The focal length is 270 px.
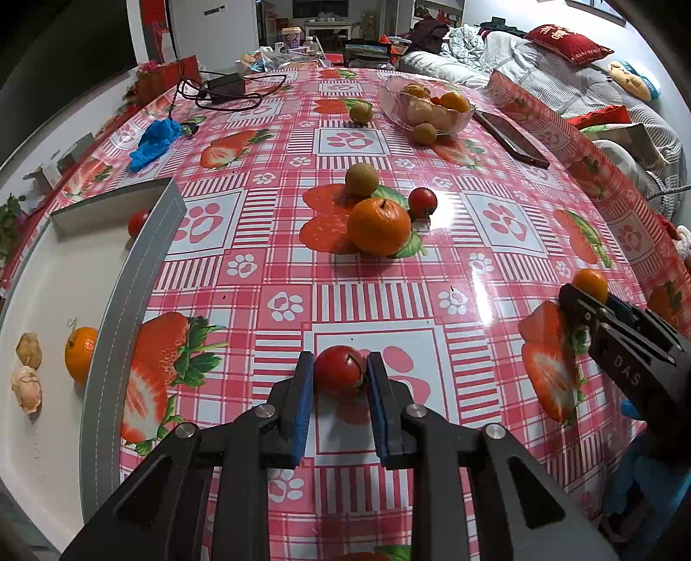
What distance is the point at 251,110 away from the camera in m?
0.306

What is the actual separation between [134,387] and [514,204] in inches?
13.21

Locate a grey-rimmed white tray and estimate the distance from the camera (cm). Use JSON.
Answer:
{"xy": [130, 302], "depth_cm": 12.1}

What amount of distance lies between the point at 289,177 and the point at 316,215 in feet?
0.187

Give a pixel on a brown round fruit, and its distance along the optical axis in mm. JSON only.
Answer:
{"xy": [362, 179], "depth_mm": 179}

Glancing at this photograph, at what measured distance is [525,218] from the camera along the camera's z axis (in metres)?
0.196

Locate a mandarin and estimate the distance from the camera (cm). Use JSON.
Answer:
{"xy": [379, 225], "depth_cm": 14.3}

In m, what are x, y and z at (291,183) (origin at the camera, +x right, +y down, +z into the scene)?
(-0.039, -0.092, 0.202)

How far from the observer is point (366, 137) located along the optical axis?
0.825 ft

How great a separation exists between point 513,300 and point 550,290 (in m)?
0.047

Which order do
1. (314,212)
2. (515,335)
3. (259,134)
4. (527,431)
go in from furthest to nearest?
(259,134)
(314,212)
(515,335)
(527,431)

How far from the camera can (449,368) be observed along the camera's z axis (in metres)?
0.127

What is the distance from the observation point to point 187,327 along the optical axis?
5.32 inches

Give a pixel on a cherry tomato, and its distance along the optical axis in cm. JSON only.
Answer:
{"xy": [423, 202], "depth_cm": 17.1}

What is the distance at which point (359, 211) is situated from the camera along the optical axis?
0.147m

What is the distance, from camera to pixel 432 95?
0.304 metres

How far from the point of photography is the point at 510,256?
0.168 meters

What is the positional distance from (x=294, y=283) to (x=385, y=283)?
0.053 meters

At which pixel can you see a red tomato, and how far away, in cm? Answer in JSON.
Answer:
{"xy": [338, 375], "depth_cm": 10.7}

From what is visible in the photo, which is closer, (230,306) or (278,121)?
(230,306)

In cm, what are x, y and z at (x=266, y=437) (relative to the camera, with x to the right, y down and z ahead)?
(-2.2, 4.3, 6.9)

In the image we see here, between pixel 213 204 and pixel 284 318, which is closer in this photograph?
pixel 284 318
